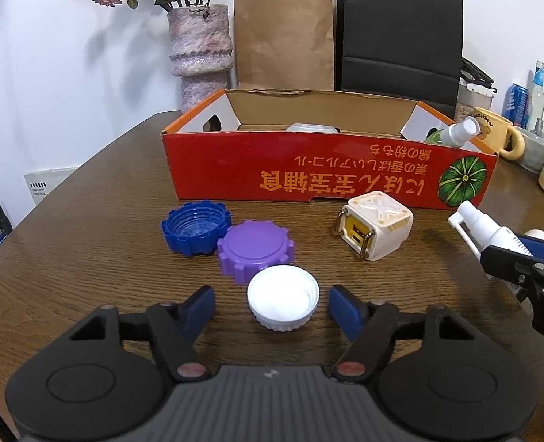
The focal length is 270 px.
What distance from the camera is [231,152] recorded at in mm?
228

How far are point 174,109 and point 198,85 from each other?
0.180 meters

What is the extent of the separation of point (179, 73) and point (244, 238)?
0.444 metres

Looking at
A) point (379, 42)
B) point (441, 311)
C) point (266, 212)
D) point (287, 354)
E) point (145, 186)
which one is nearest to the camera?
point (441, 311)

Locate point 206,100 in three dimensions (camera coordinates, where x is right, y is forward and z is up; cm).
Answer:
(-8.6, 32.7, 15.9)

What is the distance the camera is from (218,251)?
204 millimetres

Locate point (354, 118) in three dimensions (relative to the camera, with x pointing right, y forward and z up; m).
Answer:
(0.136, 0.414, 0.169)

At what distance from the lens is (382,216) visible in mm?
184

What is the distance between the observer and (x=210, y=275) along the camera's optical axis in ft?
0.615

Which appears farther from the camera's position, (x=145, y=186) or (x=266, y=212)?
(x=145, y=186)

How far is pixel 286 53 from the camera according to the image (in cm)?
47.7

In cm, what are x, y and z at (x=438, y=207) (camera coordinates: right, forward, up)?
(17.3, 24.5, 1.4)

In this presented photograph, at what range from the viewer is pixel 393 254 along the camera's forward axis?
0.198m

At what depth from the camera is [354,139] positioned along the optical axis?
0.210m

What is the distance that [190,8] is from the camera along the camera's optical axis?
376 mm

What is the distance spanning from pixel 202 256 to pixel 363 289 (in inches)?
4.70

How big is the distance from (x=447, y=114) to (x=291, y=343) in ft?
1.825

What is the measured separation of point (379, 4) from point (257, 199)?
45.1 centimetres

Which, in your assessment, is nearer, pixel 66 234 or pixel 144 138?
pixel 66 234

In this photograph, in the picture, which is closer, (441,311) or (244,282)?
(441,311)

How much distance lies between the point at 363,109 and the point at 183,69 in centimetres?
34.7

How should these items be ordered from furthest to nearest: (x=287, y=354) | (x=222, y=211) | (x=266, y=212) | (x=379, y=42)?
(x=379, y=42), (x=266, y=212), (x=222, y=211), (x=287, y=354)

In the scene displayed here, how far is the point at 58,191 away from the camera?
0.304 meters
